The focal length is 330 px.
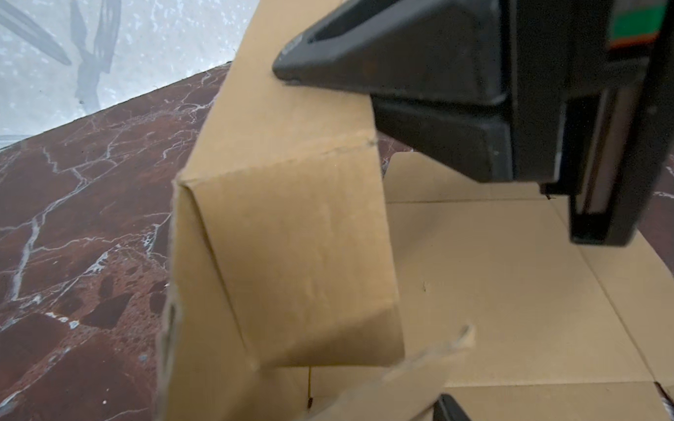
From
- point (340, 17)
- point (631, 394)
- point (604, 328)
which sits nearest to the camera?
point (340, 17)

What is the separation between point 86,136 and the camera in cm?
37.0

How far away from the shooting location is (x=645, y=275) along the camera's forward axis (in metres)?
0.230

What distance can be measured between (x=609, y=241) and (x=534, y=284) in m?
0.163

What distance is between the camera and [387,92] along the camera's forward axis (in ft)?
0.274

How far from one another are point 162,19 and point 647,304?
569 millimetres

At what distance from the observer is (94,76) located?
0.421 m

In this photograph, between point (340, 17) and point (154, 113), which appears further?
point (154, 113)

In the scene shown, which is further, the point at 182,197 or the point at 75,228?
the point at 75,228

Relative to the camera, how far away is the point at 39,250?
0.265 m

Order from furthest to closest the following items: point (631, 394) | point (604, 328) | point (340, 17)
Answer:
point (604, 328) > point (631, 394) > point (340, 17)

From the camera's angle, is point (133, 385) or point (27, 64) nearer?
point (133, 385)

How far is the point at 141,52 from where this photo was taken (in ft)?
1.452

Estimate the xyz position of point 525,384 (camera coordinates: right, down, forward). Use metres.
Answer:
(0.110, 0.095, 0.186)

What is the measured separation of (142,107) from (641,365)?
510 mm

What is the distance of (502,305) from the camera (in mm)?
219

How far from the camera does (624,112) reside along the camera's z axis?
6.3 cm

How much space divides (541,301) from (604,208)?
6.56 inches

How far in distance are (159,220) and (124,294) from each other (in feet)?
0.222

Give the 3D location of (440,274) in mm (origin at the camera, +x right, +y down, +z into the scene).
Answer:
(76, 44, 237)

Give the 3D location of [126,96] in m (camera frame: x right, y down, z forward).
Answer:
(-0.278, -0.140, 0.451)

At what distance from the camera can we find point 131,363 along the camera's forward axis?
0.204 meters

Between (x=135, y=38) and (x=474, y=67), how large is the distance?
0.496m
